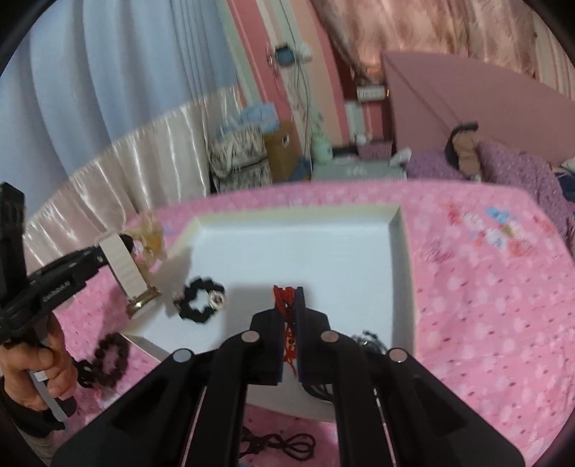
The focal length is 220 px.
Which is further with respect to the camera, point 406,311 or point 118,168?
point 118,168

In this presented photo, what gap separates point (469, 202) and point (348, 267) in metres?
0.225

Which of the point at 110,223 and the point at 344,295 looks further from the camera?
the point at 110,223

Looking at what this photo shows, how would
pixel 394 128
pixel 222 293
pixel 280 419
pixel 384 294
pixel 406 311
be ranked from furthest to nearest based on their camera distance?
pixel 394 128 > pixel 222 293 > pixel 384 294 > pixel 406 311 > pixel 280 419

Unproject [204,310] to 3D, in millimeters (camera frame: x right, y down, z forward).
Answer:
(-100, 89, 241)

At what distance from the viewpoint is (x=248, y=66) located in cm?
93.3

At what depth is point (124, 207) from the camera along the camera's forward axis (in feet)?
1.764

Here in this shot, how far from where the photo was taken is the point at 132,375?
196mm

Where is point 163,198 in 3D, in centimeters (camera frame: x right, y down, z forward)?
(-45.2, -13.6, 70.7)

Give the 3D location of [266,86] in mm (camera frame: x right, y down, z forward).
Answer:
(-116, -812, 1004)

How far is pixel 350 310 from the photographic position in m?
0.210

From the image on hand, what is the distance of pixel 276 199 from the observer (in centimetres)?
38.3

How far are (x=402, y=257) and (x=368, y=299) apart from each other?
0.208ft

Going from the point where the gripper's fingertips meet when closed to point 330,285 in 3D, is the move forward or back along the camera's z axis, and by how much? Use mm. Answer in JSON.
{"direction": "forward", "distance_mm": 109}

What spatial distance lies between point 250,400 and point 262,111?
1216 mm

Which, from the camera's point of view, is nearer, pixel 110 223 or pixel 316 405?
pixel 316 405

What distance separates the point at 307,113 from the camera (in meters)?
1.064

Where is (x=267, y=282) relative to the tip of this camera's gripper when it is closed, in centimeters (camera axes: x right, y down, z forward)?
(-2.7, 2.0, 13.6)

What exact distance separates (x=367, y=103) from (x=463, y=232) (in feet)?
3.313

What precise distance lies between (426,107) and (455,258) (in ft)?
3.151

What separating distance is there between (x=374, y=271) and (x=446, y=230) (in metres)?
0.114

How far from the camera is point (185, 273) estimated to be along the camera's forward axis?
1.031ft

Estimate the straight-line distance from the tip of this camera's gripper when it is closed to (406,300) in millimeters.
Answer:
133

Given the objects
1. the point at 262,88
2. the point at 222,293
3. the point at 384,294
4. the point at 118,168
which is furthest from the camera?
the point at 262,88

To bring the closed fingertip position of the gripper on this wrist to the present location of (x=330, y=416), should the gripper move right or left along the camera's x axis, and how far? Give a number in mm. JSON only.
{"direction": "right", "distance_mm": 34}

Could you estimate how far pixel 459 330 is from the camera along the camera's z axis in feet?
0.487

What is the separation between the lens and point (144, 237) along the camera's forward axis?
0.184 meters
